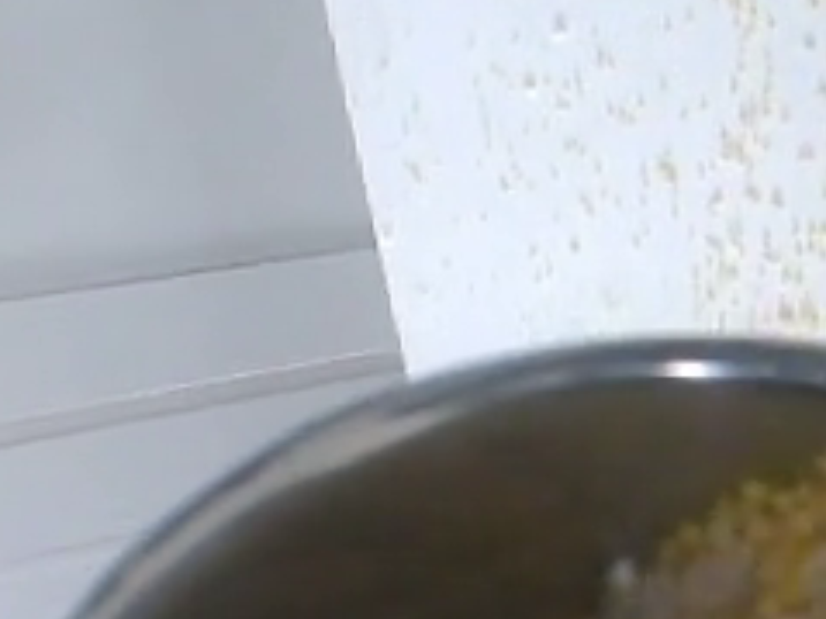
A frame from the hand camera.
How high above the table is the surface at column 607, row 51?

0 millimetres.

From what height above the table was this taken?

183 millimetres.

